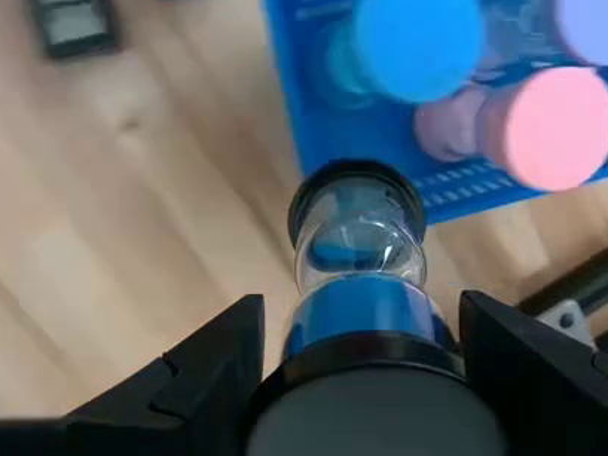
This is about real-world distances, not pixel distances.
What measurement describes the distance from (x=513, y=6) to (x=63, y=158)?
22.0 cm

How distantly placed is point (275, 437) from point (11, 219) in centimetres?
23.4

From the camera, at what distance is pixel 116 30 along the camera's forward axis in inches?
9.12

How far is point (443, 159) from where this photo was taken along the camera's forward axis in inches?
10.13

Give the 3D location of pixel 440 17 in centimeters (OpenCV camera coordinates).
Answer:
(4.6, -7.0, 15.9)

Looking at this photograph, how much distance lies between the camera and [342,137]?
0.254 metres

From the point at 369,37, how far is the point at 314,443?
129 millimetres

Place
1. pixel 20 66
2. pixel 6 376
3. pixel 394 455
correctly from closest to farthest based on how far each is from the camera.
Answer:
pixel 394 455, pixel 20 66, pixel 6 376

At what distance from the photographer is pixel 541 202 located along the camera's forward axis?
0.287 meters

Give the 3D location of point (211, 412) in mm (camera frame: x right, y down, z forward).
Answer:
(-13, 26, 68)

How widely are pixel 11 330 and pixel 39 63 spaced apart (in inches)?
5.55

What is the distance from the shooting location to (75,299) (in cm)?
26.6

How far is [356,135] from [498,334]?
18.5 cm

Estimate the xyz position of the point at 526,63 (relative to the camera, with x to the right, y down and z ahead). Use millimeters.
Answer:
(90, -67, 192)

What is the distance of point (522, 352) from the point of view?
7.8cm

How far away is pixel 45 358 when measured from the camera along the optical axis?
27.1cm

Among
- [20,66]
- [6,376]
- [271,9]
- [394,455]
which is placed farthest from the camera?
[6,376]

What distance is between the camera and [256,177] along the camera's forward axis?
263 mm

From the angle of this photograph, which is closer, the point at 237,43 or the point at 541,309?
the point at 237,43

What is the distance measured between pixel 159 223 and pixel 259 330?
18.2 cm

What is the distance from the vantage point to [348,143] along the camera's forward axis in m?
0.257

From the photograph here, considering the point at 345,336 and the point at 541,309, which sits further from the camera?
the point at 541,309
